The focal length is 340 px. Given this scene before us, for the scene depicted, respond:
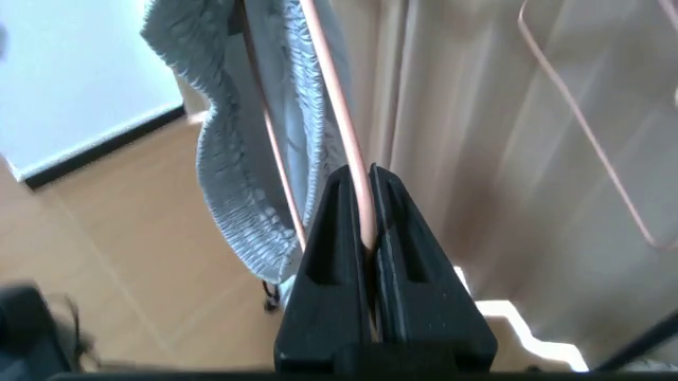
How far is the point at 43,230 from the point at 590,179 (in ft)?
6.31

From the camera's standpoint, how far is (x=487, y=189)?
35.17 inches

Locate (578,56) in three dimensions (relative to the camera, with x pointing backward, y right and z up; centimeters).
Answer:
(-58.7, 41.7, 23.5)

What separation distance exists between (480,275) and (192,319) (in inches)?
38.45

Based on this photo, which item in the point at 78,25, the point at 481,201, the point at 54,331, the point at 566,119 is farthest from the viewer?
the point at 78,25

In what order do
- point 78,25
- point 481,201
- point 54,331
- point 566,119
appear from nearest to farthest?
point 54,331, point 566,119, point 481,201, point 78,25

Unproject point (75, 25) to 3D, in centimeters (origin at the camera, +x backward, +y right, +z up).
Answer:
(-145.1, -112.0, 71.5)

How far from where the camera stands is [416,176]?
1.02m

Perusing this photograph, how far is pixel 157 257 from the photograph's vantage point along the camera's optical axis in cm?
131.8

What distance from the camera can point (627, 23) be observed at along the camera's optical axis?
1.714ft

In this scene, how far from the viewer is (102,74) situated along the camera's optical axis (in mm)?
1606

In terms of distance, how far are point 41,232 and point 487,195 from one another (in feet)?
5.68

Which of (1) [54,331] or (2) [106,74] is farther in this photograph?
(2) [106,74]

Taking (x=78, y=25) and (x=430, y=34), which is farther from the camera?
(x=78, y=25)

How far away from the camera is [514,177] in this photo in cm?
82.3

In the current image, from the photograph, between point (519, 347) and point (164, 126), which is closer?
point (519, 347)

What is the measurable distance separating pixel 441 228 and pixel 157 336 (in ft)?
3.25

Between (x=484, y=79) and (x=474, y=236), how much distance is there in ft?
1.66

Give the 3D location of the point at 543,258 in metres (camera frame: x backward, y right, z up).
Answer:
(-0.931, 0.562, -0.180)

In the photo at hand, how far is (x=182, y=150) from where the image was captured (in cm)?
171.2

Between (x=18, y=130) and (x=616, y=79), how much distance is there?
6.887ft

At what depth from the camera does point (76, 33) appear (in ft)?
4.81

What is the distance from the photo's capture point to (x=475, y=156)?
84.8cm
